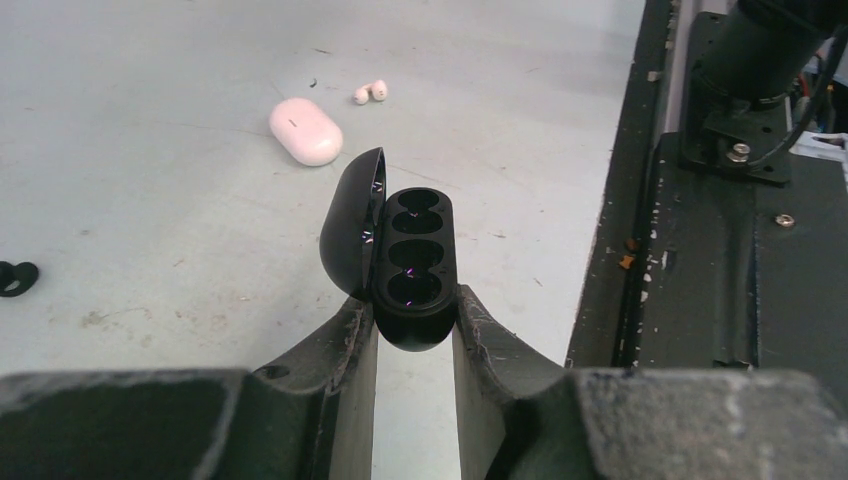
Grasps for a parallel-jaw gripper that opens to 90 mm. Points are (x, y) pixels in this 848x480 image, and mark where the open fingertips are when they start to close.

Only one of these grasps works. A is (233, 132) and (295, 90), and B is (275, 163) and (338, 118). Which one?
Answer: B

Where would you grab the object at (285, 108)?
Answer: [[273, 159], [340, 122]]

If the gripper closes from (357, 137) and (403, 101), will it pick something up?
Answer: No

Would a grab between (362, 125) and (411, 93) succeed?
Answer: No

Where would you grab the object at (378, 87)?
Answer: [[326, 101], [413, 90]]

